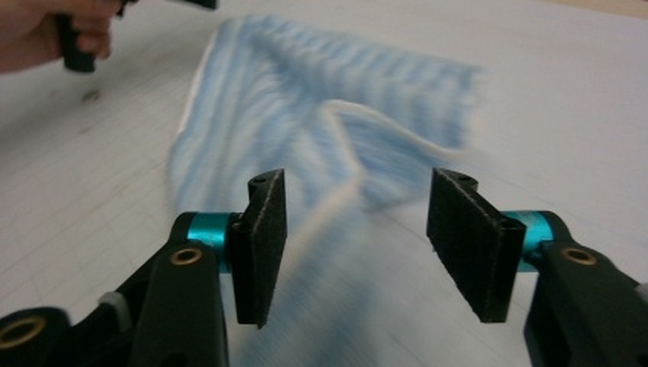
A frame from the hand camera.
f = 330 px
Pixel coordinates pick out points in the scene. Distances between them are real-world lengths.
Input: How far does pixel x=37, y=184 sit from pixel x=379, y=135? Roughly is fine.
Output: approx. 26 centimeters
Input: How far apart, point to point, are pixel x=315, y=294 and pixel x=307, y=118? Roughly is fine.
Output: approx. 13 centimeters
Input: Which of pixel x=509, y=133 and pixel x=523, y=257 is at the greater distance from the camera?
Output: pixel x=509, y=133
Input: Could you tell me how far apart pixel x=77, y=250 and pixel x=509, y=133 really are? Roughly is fine.
Output: approx. 28 centimeters
Input: Give the depth of pixel x=307, y=118 relative to the camera. Roughly is fine.
Output: approx. 25 centimeters
Input: What is the distance between the camera and pixel x=37, y=184? Roughly is fine.
Output: approx. 25 centimeters
Input: How far away does pixel x=379, y=135 sit from the point where this was shot? Roughly is fine.
Output: approx. 22 centimeters
Input: How far is pixel x=77, y=250 from me, looking through this camera? Roughly is fine.
Output: approx. 21 centimeters
